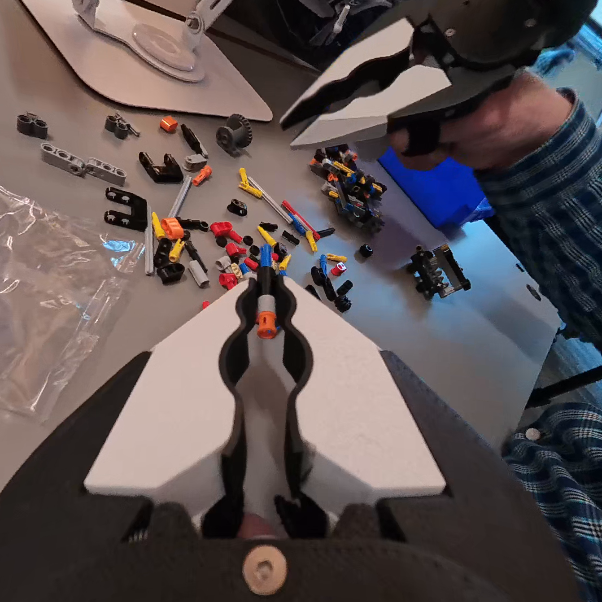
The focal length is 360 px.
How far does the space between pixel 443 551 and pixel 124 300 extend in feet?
0.577

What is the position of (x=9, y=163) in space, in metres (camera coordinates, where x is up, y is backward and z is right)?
(0.075, -0.188, -0.162)

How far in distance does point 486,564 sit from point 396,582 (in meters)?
0.016

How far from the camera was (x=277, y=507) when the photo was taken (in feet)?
0.550

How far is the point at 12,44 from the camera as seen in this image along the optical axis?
0.244 m

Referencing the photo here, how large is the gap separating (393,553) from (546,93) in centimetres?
32.5

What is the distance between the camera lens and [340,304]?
0.947ft

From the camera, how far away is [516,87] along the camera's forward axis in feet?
0.873

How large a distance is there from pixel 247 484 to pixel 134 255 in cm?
13.4

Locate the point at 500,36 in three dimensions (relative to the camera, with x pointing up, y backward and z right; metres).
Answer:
(0.154, -0.234, 0.114)

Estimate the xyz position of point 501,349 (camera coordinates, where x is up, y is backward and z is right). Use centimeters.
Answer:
(-5.9, -44.2, 22.7)

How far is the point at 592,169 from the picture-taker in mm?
299

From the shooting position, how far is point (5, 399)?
12.6cm

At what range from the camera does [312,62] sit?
0.682 metres

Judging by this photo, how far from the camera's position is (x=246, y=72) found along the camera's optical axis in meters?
0.477

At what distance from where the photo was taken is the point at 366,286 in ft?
1.116

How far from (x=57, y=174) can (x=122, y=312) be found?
99 mm
